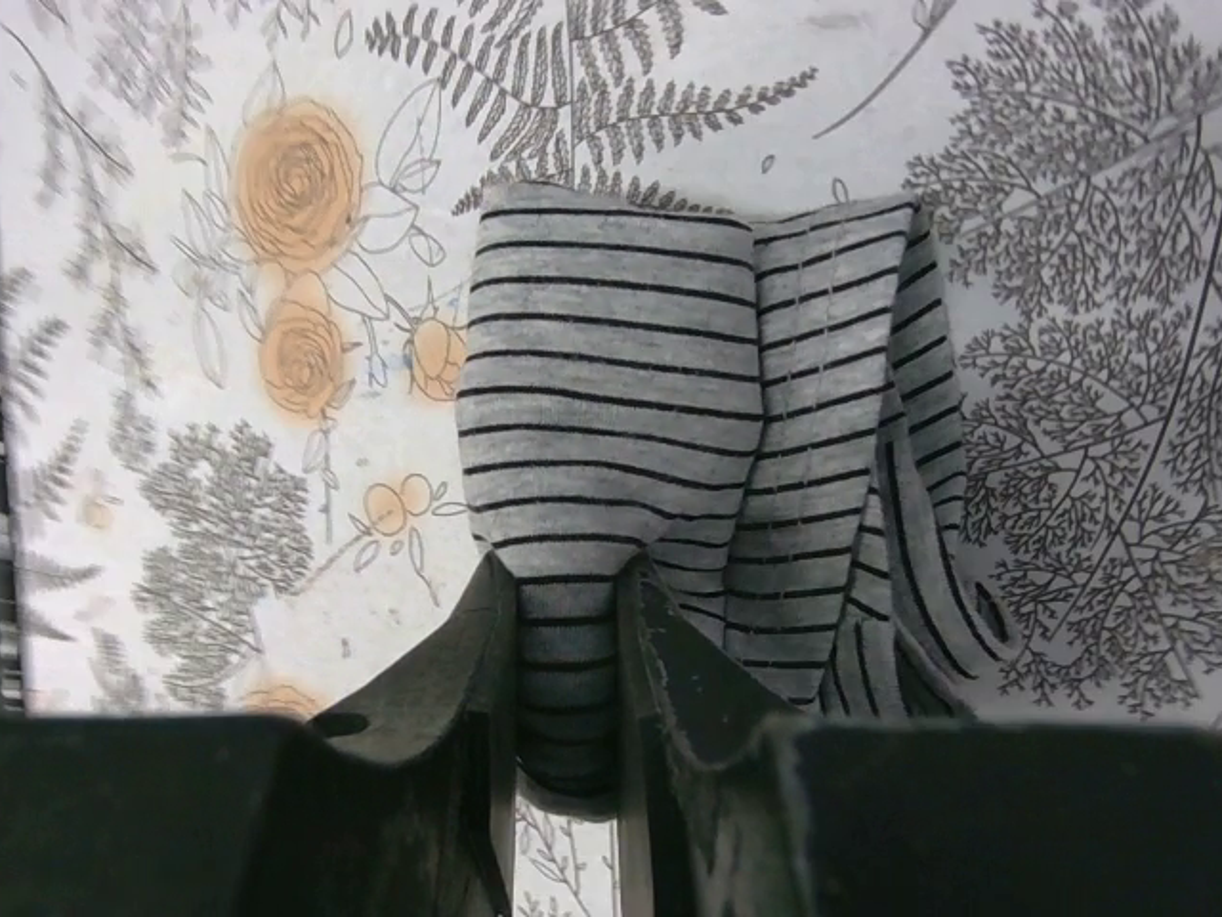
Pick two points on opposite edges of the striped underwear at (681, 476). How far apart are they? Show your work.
True size ~ 8.7 cm
Endpoints: (470, 518), (959, 421)
Size in pixels = sqrt((959 - 470)**2 + (518 - 421)**2) = 499 px
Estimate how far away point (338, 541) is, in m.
0.205
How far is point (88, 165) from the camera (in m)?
0.223
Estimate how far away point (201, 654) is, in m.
0.230
